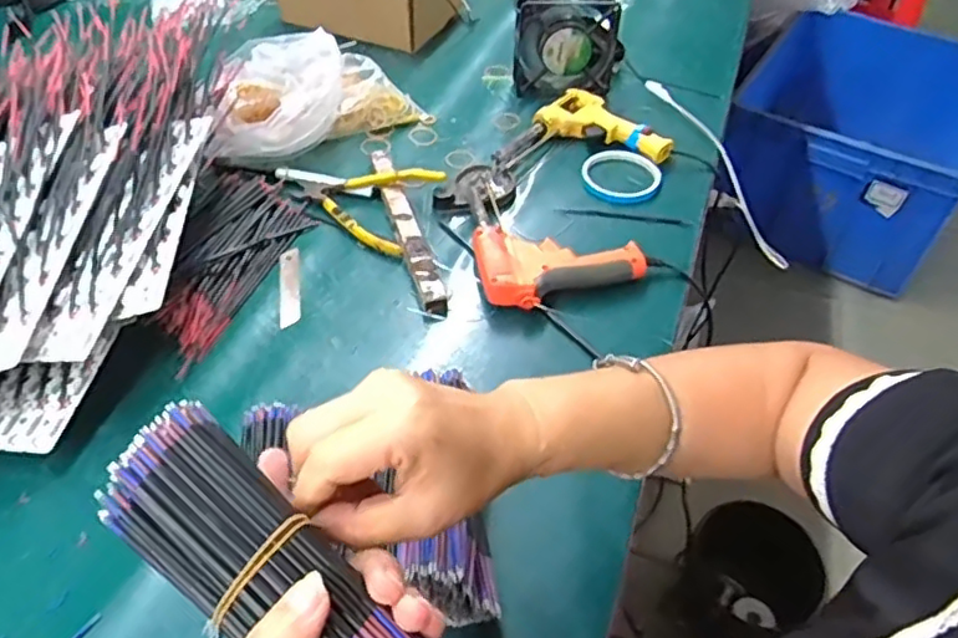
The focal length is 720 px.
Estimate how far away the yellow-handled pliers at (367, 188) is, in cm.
72.1
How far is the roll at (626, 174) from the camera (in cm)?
79.2
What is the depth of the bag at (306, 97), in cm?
80.1
